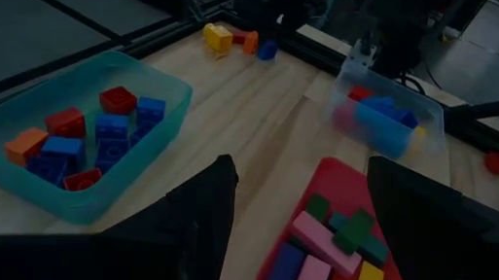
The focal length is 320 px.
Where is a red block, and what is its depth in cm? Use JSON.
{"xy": [117, 100], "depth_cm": 38.7}
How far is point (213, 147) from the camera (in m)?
0.412
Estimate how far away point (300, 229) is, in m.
0.321
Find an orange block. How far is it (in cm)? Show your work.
Location: (22, 148)
Opposite edges: (17, 135), (36, 154)
Apparent size = √((36 - 17)² + (154 - 135)²) = 27 px
Real size ≈ 2.5 cm
Depth = focal length · real size / apparent size = 320 · 2.5 / 27 = 29.6 cm
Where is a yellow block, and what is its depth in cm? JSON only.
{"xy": [373, 275], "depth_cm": 32.1}
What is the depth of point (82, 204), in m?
0.260
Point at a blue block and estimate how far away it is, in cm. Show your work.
Location: (290, 259)
Opposite edges: (273, 264), (298, 274)
Apparent size = √((298 - 273)² + (274 - 264)²) = 27 px
Real size ≈ 2.5 cm
Depth = focal length · real size / apparent size = 320 · 2.5 / 27 = 29.6 cm
